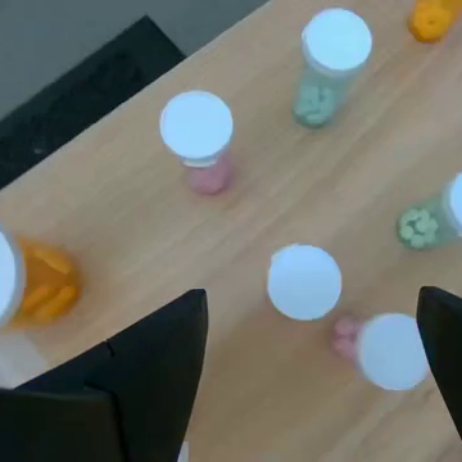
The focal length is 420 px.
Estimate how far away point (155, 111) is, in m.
0.210
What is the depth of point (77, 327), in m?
0.192
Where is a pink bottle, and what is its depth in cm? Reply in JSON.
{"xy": [195, 119], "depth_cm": 14.8}
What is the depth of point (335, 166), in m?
0.215
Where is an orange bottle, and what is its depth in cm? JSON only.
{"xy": [426, 27], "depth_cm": 22.2}
